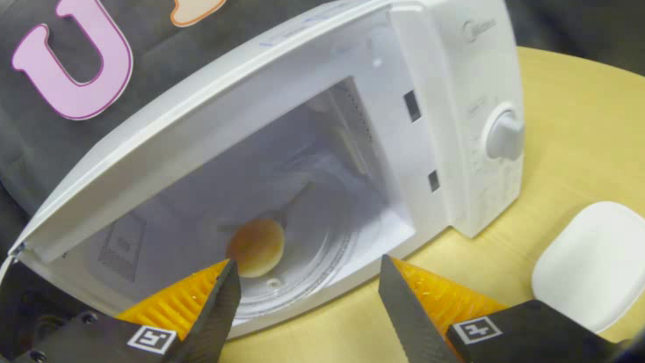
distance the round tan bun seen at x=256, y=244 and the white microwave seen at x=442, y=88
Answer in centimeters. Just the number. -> 24.5
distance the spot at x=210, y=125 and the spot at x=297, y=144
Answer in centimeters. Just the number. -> 29.0
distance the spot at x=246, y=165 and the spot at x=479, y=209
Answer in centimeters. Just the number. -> 32.9
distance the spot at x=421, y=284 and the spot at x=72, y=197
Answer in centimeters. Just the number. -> 20.2
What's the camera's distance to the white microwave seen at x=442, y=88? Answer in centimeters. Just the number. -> 14.7
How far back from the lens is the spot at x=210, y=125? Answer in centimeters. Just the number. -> 14.0
